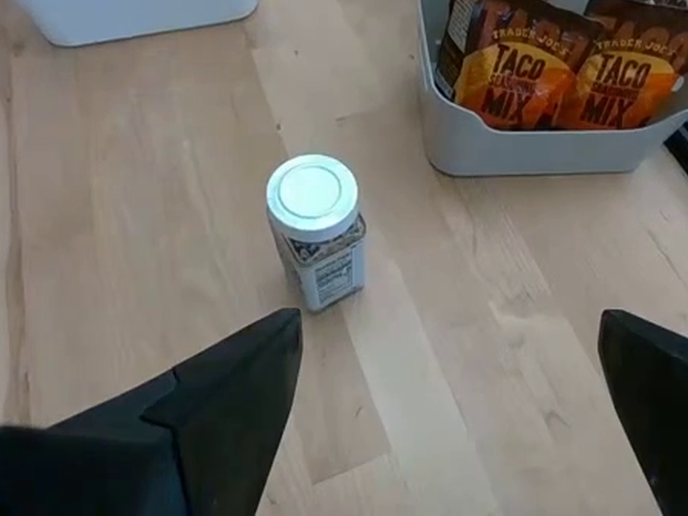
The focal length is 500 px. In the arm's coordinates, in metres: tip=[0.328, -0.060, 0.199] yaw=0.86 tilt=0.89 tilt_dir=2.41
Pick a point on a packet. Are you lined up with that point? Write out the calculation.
Packet: pixel (529, 39)
Going straight down, the gripper lands at: (414, 453)
Error right in the image ≈ 0.071 m
Error up in the image ≈ 0.233 m
Image right, in the arm's axes = (cos(yaw), sin(yaw)) = (cos(0.86), sin(0.86)) = (0.652, 0.758)
Image up, in the arm's axes = (-sin(yaw), cos(yaw)) = (-0.758, 0.652)
Move = error right × image right + error up × image up = 0.071 × (0.652, 0.758) + 0.233 × (-0.758, 0.652) = (-0.130, 0.206) m
New position = tip + move = (0.328, -0.060) + (-0.130, 0.206) = (0.198, 0.146) m
Length of the move = √((-0.130)² + 0.206²) = 0.244 m
Lined up (within 0.02 m)? 0.244 ≥ 0.02, so no
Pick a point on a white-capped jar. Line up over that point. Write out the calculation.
White-capped jar: pixel (311, 192)
Going straight down, the gripper lands at: (414, 453)
Error right in the image ≈ -0.053 m
Error up in the image ≈ 0.103 m
Image right, in the arm's axes = (cos(yaw), sin(yaw)) = (cos(0.86), sin(0.86)) = (0.652, 0.758)
Image up, in the arm's axes = (-sin(yaw), cos(yaw)) = (-0.758, 0.652)
Move = error right × image right + error up × image up = -0.053 × (0.652, 0.758) + 0.103 × (-0.758, 0.652) = (-0.113, 0.027) m
New position = tip + move = (0.328, -0.060) + (-0.113, 0.027) = (0.215, -0.033) m
Length of the move = √((-0.113)² + 0.027²) = 0.116 m
Lined up already (within 0.02 m)? 0.116 ≥ 0.02, so no
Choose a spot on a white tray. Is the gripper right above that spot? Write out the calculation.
White tray: pixel (471, 149)
Going straight down, the gripper lands at: (414, 453)
Error right in the image ≈ 0.039 m
Error up in the image ≈ 0.191 m
Image right, in the arm's axes = (cos(yaw), sin(yaw)) = (cos(0.86), sin(0.86)) = (0.652, 0.758)
Image up, in the arm's axes = (-sin(yaw), cos(yaw)) = (-0.758, 0.652)
Move = error right × image right + error up × image up = 0.039 × (0.652, 0.758) + 0.191 × (-0.758, 0.652) = (-0.119, 0.154) m
New position = tip + move = (0.328, -0.060) + (-0.119, 0.154) = (0.209, 0.094) m
Length of the move = √((-0.119)² + 0.154²) = 0.195 m
Lined up (within 0.02 m)? 0.195 ≥ 0.02, so no
